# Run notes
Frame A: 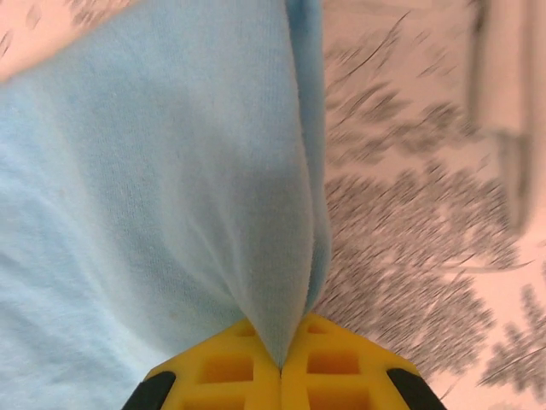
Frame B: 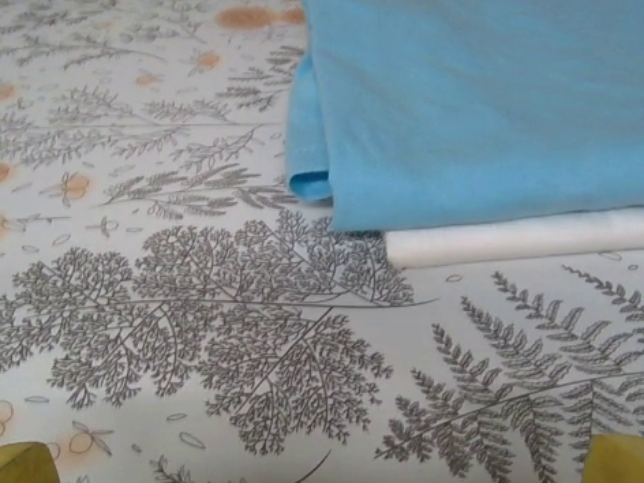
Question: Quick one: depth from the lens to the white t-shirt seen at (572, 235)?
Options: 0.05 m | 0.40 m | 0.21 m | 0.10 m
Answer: 0.21 m

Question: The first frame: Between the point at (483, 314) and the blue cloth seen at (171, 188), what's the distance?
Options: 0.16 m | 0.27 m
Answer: 0.16 m

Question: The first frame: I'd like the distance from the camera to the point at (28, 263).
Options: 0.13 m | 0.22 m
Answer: 0.13 m

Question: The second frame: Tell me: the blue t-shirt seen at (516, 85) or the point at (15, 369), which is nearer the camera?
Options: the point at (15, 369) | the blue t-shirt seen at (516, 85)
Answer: the point at (15, 369)

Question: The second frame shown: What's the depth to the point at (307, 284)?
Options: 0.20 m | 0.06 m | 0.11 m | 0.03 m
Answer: 0.20 m

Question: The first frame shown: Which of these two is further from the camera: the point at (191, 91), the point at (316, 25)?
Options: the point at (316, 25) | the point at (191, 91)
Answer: the point at (316, 25)

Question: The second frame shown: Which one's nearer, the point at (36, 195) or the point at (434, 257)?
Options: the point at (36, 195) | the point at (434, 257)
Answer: the point at (434, 257)

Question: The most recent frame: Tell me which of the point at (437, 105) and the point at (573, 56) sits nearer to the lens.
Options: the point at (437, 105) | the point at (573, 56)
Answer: the point at (437, 105)

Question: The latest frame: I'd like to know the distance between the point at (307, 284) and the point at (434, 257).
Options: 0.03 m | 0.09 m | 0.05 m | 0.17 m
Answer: 0.05 m

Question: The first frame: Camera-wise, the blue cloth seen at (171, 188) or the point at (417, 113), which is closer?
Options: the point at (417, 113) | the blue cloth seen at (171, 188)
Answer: the blue cloth seen at (171, 188)

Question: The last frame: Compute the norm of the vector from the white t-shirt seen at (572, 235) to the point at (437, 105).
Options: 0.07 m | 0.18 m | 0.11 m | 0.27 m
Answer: 0.07 m

